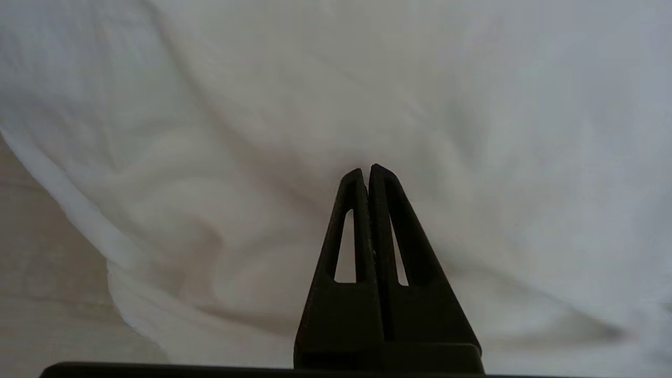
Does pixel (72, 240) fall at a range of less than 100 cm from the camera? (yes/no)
yes
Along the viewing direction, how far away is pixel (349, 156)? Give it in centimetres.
14.5 cm.
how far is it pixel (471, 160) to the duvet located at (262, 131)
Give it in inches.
That's roughly 3.5 in.
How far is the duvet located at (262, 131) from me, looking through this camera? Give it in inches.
Roughly 5.6 in.
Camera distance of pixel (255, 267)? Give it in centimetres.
It's 15.8 cm away.
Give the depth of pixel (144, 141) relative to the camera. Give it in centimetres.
I'd say 14.7 cm.
